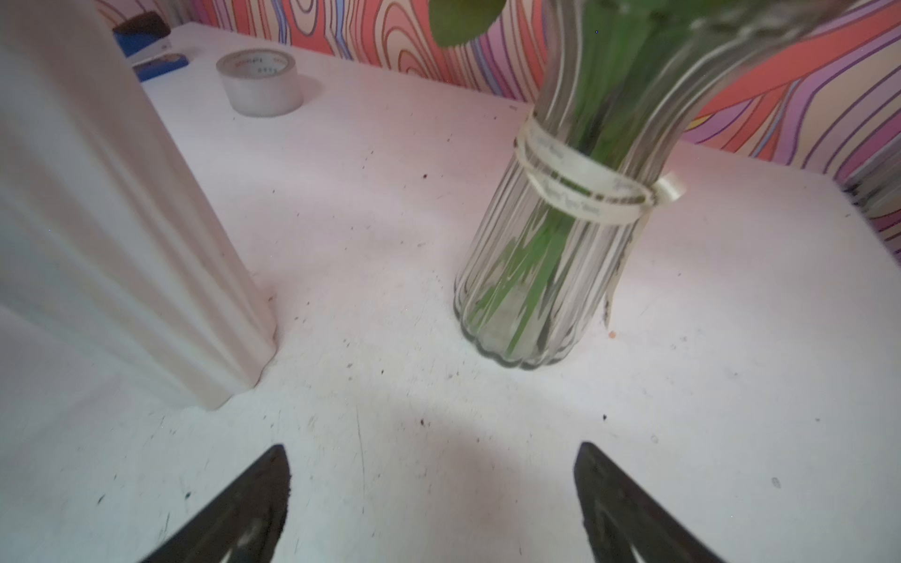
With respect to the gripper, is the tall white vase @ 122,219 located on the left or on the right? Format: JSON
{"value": "left"}
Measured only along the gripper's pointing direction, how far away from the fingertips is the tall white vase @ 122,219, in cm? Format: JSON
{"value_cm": 5.0}
